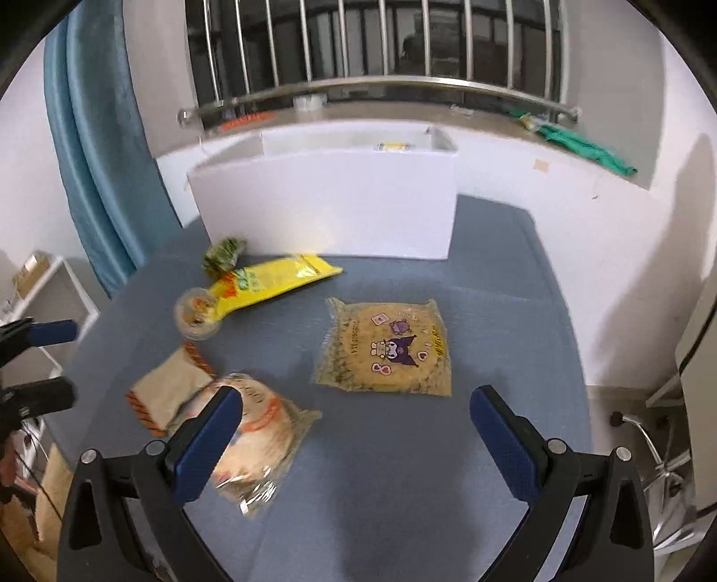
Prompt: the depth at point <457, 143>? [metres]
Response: 0.367 m.

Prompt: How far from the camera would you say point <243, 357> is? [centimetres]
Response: 21.6 cm.

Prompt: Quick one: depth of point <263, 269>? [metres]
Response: 0.254 m.

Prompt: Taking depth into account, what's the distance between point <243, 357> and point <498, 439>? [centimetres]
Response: 19.9 cm.

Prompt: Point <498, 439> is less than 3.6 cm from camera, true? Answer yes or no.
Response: No.

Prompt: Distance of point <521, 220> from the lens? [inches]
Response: 14.0 in.

